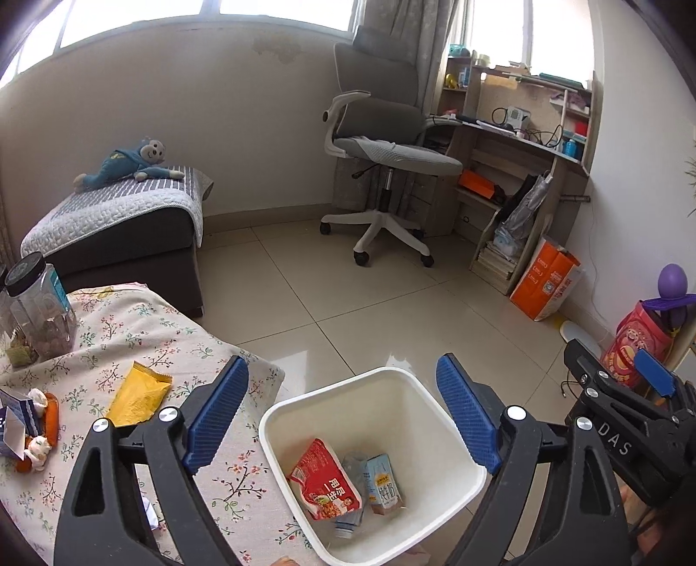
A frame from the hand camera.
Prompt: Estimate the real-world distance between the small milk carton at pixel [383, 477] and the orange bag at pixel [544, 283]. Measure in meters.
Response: About 0.99 m.

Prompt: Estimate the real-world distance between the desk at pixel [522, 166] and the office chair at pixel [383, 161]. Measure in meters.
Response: About 0.88 m.

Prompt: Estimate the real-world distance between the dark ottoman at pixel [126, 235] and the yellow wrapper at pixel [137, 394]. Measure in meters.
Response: About 0.43 m.

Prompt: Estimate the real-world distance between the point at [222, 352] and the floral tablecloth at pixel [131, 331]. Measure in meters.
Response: About 0.16 m.

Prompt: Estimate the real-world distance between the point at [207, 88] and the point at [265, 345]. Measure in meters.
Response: About 1.07 m.

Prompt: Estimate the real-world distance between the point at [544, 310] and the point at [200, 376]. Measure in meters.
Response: About 1.24 m.

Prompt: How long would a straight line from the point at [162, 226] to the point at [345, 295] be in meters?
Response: About 0.62 m.

